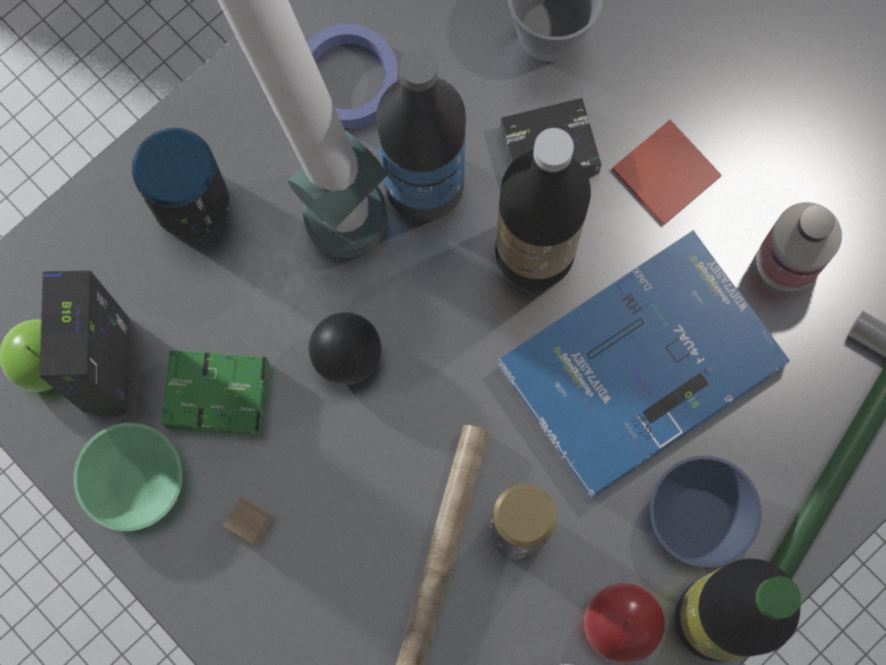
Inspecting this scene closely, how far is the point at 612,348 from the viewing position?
5.073ft

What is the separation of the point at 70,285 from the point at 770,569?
61.7 centimetres

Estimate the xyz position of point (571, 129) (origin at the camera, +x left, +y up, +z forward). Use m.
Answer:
(-0.121, 0.192, 1.590)

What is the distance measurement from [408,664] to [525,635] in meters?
0.110

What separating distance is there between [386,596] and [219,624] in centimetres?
15.3

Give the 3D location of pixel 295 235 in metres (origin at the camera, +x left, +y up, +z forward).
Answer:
(0.140, 0.092, 1.598)

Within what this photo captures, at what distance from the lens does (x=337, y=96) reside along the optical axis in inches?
64.09

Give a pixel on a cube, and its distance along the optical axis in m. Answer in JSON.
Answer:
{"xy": [247, 521], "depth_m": 1.508}

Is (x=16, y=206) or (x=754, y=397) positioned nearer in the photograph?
(x=754, y=397)

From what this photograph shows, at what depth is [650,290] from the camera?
61.34 inches

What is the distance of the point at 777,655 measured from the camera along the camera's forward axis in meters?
2.240

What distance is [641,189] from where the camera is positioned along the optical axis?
159.8 centimetres

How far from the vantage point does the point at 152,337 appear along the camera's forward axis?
5.173 feet

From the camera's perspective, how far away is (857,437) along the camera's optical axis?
60.13 inches

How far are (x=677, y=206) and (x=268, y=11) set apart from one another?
547 millimetres

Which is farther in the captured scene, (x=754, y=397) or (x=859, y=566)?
(x=859, y=566)

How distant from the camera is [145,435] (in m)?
1.538

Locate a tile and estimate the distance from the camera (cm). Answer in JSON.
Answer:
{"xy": [666, 172], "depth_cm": 160.2}

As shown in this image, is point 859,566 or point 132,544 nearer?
point 132,544
